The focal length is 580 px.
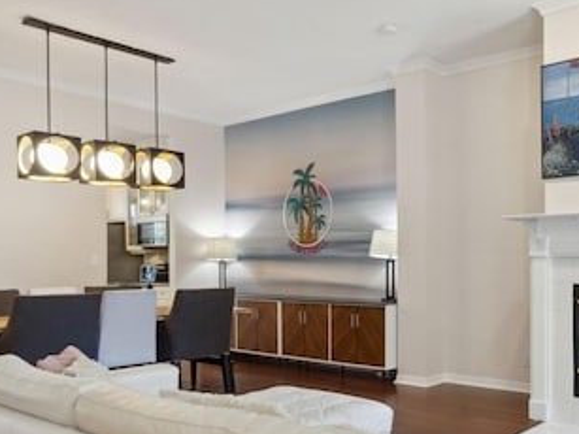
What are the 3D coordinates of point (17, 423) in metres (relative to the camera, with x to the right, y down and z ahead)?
(-0.85, 0.67, 2.04)

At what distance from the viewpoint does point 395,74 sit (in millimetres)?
5666

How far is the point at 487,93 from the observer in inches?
203

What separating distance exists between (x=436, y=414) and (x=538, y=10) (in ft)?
10.2

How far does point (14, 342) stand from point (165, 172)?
1878 mm

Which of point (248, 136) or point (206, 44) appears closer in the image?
point (206, 44)

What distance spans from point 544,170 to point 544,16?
3.68 ft

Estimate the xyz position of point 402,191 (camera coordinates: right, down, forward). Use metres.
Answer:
(1.08, -0.24, 5.46)

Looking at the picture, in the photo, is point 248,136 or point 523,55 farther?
point 248,136

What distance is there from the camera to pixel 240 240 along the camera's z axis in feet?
25.1

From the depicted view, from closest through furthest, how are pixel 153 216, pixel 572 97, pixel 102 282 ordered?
pixel 572 97 → pixel 102 282 → pixel 153 216

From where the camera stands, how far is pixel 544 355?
3.89 m

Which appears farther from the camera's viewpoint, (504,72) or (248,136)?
(248,136)

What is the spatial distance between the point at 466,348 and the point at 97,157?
3.51 m

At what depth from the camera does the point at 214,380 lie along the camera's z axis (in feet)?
19.0

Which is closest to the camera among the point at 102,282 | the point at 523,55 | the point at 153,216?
the point at 523,55

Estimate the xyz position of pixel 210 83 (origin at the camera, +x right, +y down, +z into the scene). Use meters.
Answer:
(-0.75, -1.34, 6.44)

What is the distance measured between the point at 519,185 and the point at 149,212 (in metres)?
6.10

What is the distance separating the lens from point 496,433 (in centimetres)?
365

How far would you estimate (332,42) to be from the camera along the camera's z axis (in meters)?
5.12

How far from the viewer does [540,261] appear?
396cm

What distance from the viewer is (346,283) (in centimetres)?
633

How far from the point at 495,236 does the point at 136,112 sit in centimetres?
430
